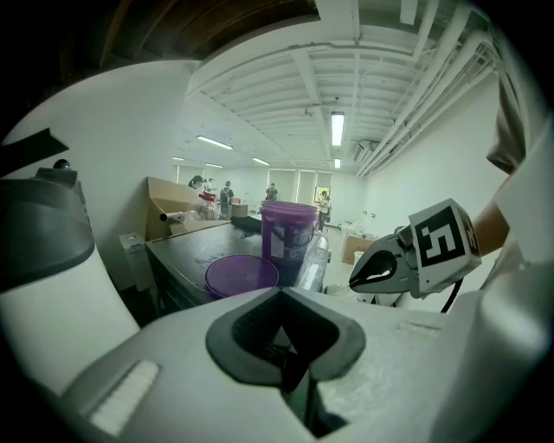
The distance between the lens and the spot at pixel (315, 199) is 181 inches.
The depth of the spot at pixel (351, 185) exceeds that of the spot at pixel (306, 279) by 158 inches.
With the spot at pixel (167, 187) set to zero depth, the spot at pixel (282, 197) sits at 146 inches.
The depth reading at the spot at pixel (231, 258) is 13 inches.
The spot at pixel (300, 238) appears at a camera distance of 13 inches.
